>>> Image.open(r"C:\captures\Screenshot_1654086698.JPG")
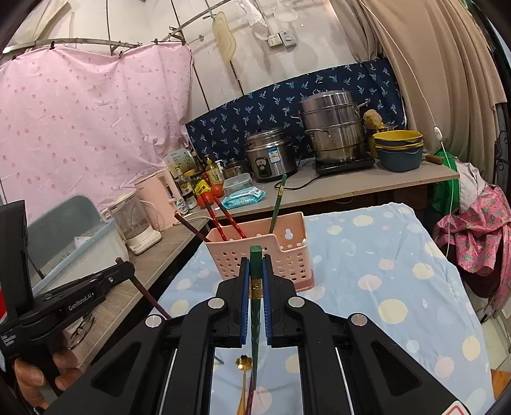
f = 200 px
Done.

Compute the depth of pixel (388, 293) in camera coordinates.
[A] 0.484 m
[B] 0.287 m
[B] 0.287 m
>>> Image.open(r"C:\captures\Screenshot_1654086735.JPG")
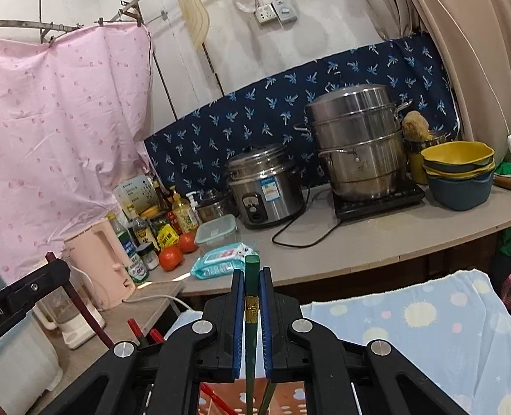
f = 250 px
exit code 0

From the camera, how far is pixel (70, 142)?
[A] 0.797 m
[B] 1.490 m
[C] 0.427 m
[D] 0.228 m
[A] 0.797 m
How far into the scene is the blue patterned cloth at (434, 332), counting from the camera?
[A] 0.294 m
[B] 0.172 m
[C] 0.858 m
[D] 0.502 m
[A] 0.294 m
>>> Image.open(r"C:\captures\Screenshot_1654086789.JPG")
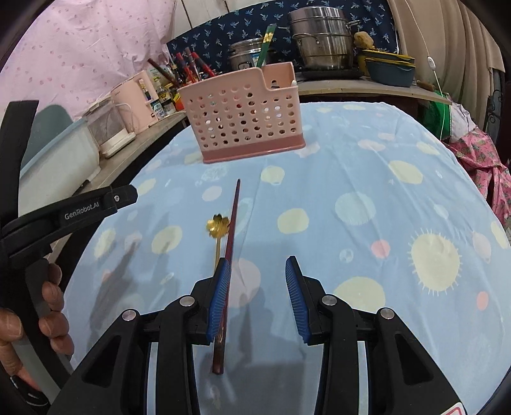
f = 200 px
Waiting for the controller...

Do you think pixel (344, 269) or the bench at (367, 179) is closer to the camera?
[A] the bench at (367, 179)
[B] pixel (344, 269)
[B] pixel (344, 269)
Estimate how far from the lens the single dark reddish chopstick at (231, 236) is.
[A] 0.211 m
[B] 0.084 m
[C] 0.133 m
[A] 0.211 m
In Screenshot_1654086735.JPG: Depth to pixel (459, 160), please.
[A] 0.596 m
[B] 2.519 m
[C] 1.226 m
[A] 0.596 m
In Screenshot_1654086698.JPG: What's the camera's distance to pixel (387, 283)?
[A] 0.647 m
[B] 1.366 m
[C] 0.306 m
[C] 0.306 m
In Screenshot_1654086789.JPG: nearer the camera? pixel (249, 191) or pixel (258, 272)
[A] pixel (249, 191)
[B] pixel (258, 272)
[B] pixel (258, 272)
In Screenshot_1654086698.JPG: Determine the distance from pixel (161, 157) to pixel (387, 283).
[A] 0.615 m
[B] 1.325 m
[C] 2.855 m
[B] 1.325 m
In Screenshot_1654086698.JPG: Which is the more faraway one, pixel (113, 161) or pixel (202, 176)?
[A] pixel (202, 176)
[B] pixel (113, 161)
[A] pixel (202, 176)
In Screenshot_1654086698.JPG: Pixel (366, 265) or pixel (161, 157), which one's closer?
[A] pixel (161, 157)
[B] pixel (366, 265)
[B] pixel (366, 265)
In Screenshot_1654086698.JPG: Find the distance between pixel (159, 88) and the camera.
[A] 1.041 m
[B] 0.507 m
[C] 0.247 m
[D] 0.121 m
[A] 1.041 m
